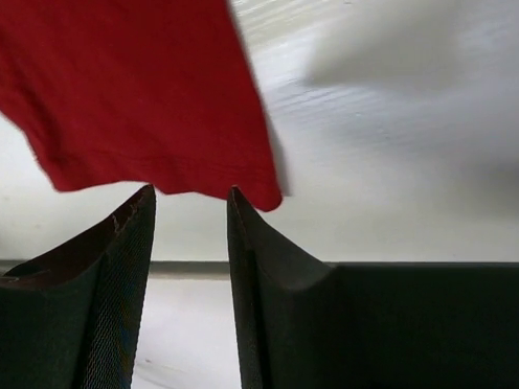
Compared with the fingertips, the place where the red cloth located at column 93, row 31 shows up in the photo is higher.
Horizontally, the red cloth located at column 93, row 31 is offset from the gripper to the left.
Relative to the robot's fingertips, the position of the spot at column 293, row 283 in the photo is lower.
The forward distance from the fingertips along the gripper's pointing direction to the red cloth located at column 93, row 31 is 84 mm.
